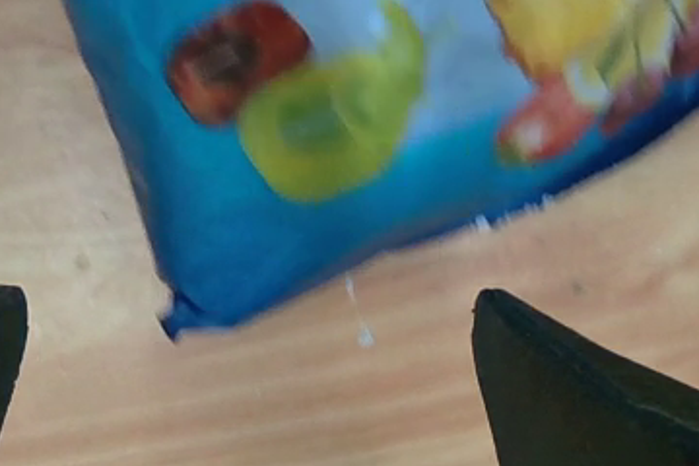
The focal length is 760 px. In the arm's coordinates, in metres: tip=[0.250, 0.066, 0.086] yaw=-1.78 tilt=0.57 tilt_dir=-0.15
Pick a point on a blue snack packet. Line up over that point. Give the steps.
Blue snack packet: at (420, 6)
Spot straight below the gripper: (252, 275)
Error right in the image ~ 0.033 m
Error up in the image ~ 0.057 m
Image right, in the arm's axes = (cos(yaw), sin(yaw)) = (cos(-1.78), sin(-1.78)) = (-0.208, -0.978)
Image up, in the arm's axes = (-sin(yaw), cos(yaw)) = (0.978, -0.208)
Move = error right * image right + error up * image up = 0.033 * (-0.208, -0.978) + 0.057 * (0.978, -0.208) = (0.049, -0.044) m
Goal = tip + move = (0.250, 0.066) + (0.049, -0.044) = (0.299, 0.022) m
Distance to move = sqrt(0.049**2 + (-0.044)**2) = 0.066 m
Already lined up (within 0.02 m)? 0.066 >= 0.02, so no
